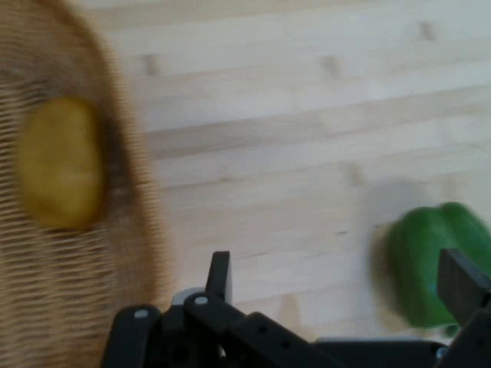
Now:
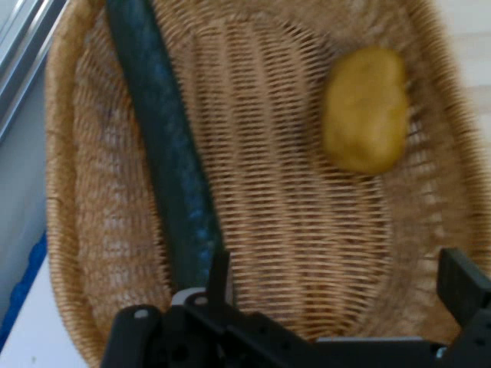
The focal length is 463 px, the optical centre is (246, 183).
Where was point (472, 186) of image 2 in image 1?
[149, 239]
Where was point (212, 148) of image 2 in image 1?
out of view
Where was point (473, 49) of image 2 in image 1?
[192, 92]
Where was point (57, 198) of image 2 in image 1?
out of view
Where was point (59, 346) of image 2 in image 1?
out of view
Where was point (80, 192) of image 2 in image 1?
out of view
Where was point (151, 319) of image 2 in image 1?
on the gripper
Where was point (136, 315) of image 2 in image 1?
on the gripper
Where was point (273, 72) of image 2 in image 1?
out of view
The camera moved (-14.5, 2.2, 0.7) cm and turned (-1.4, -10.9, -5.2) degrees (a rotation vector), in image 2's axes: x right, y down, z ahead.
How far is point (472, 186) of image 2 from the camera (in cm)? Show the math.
In image 1: (149, 239)
Lens distortion: small
With the camera's turn undone = (149, 239) rotated by (1.4, 10.9, 5.2) degrees = (234, 222)
Disparity in x = 234 - 472 = -238 px
Pixels from centre = 234 - 246 = -12 px
Depth = (focal length · move right - pixels from centre · move ahead) / disparity = (463 · (-14.5) - (-12) · 0.7) / (-238) = (-6713.5 - (-8.4)) / (-238) = -6705.1 / (-238) = 28.2 cm
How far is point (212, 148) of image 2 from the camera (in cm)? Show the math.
In image 1: out of view, so can't triangulate
Estimated depth ≈ 35.4 cm
